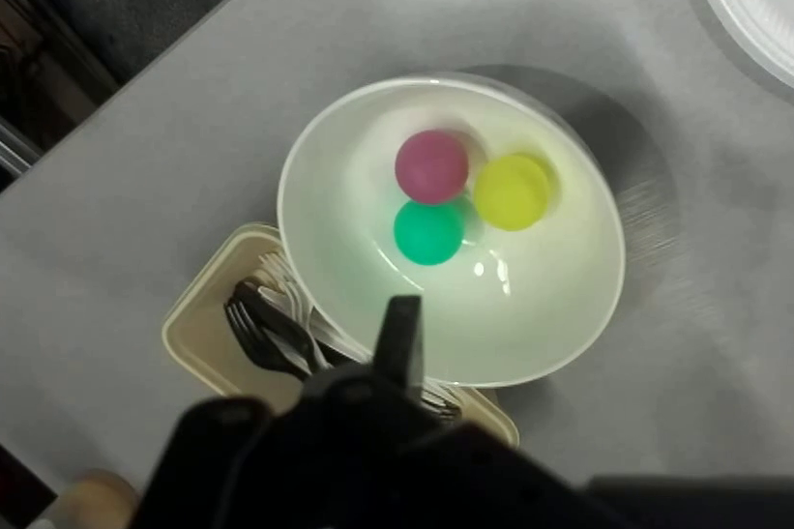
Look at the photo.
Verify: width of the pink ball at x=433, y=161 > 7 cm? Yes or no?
No.
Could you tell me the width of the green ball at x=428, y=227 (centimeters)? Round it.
4 cm.
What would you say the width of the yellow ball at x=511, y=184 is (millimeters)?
41 mm.
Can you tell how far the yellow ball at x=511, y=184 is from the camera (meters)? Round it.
0.36 m.
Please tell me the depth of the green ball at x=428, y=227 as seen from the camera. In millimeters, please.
385 mm.
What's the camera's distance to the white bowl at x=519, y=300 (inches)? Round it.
16 in.
